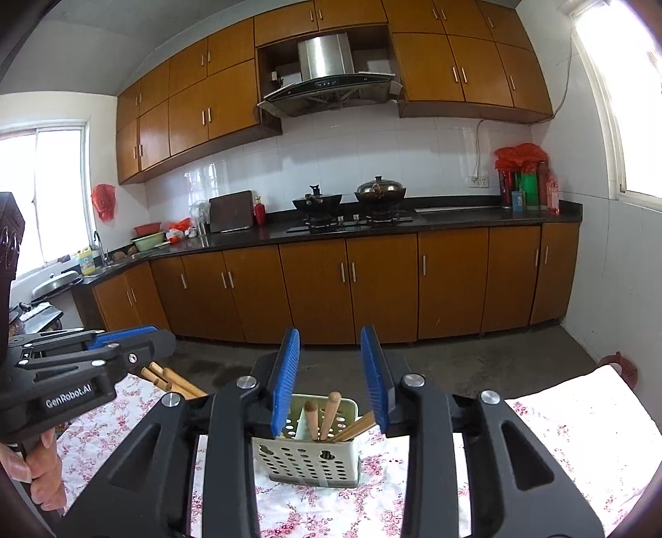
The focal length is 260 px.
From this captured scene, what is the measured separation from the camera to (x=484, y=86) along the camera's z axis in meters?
1.062

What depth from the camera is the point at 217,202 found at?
193.3 cm

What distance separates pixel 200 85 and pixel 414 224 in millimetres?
1793

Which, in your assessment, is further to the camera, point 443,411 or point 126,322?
point 126,322

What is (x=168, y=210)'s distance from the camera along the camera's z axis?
2123 millimetres

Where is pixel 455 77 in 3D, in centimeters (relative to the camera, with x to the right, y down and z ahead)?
(76.0, -116.3, 108.5)

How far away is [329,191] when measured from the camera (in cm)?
181.6

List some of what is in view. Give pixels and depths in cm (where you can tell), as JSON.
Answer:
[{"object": "pale green perforated utensil holder", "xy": [315, 451], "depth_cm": 21.7}, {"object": "flowered tablecloth", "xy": [559, 447]}]

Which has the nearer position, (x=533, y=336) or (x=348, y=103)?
(x=533, y=336)

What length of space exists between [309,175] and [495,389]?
1.825 metres

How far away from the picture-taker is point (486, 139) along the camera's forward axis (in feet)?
4.828

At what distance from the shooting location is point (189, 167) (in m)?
1.949

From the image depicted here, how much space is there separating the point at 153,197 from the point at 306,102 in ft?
6.075

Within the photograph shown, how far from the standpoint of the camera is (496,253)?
119.8 centimetres

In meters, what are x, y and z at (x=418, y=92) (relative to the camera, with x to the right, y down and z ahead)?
(0.515, -1.032, 1.174)

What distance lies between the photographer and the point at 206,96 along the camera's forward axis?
1357 millimetres

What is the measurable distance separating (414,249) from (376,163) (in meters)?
0.778

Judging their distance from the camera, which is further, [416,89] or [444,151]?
[444,151]
